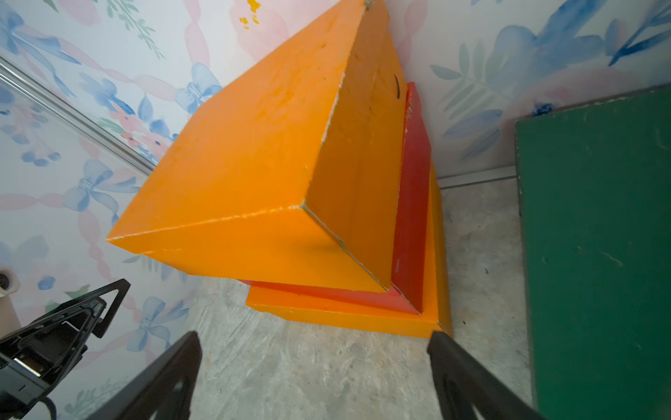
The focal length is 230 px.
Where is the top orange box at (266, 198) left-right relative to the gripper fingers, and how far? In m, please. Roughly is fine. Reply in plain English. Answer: Taken left-right from the claw, the top orange box at (266, 198) is located 0.03 m to the left.
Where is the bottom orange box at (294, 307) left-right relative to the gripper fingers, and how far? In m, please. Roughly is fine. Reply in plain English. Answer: Taken left-right from the claw, the bottom orange box at (294, 307) is located 0.04 m to the left.
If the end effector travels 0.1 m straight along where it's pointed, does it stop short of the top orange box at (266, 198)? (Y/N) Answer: N
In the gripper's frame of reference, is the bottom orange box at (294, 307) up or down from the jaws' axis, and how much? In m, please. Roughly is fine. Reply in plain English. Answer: The up/down offset of the bottom orange box at (294, 307) from the tool axis, in gripper coordinates, is 0.21 m down.
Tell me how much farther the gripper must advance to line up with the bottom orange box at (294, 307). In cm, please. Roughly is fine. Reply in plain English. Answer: Moving straight along its axis, the tool tip reaches the level of the bottom orange box at (294, 307) after 22 cm.
